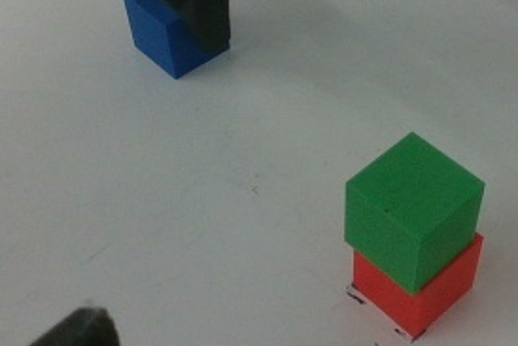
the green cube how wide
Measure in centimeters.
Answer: 6.6
